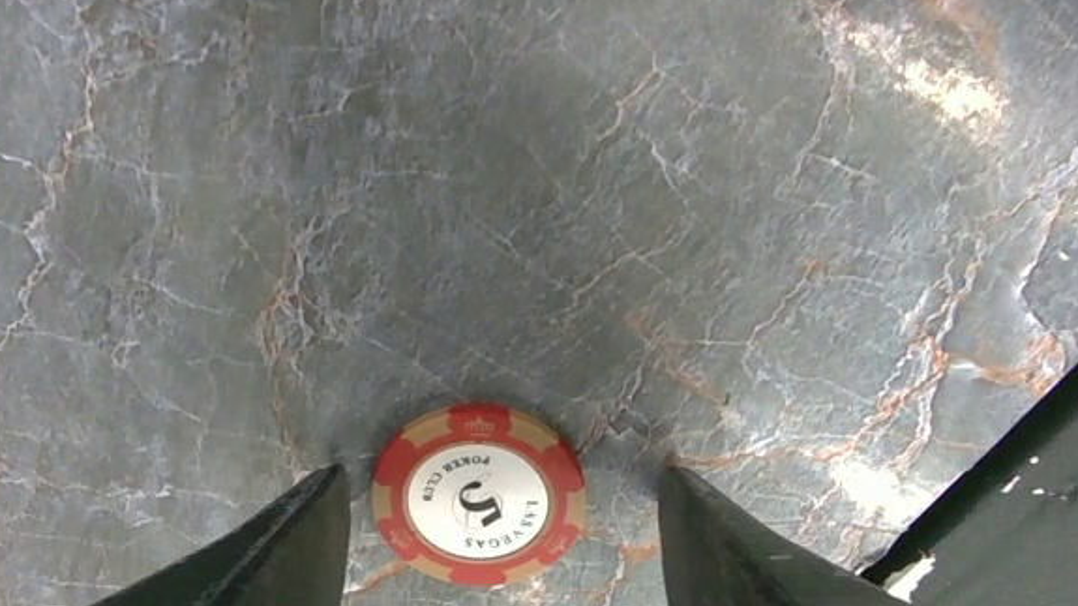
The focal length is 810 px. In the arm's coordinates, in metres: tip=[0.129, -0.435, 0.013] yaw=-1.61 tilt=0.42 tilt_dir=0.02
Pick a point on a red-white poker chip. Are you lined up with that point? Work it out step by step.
Red-white poker chip: pixel (480, 498)
Where the gripper would land: (502, 485)
Gap right in the image ≈ -0.004 m
Gap up in the image ≈ 0.001 m
Image right, in the arm's axes = (cos(yaw), sin(yaw)) = (cos(-1.61), sin(-1.61)) = (-0.039, -0.999)
Image up, in the arm's axes = (-sin(yaw), cos(yaw)) = (0.999, -0.039)
Move = gap right * image right + gap up * image up = -0.004 * (-0.039, -0.999) + 0.001 * (0.999, -0.039) = (0.001, 0.004) m
Target = tip + move = (0.129, -0.435) + (0.001, 0.004) = (0.130, -0.431) m
Length of the move = sqrt(0.001^2 + 0.004^2) = 0.004 m
Lined up (within 0.02 m)? 0.004 < 0.02, so yes
